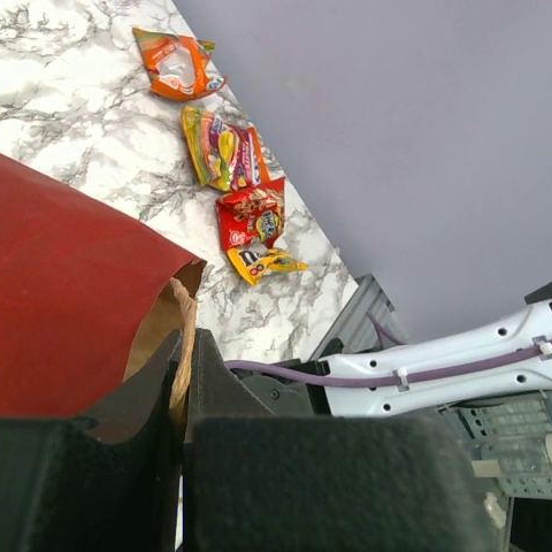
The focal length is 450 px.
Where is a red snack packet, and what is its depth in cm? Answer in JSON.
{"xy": [250, 213], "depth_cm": 66.5}
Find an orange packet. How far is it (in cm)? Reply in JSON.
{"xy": [176, 60], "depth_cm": 67.2}
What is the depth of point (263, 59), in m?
0.800
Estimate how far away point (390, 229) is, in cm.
82.0
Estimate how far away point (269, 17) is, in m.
0.761
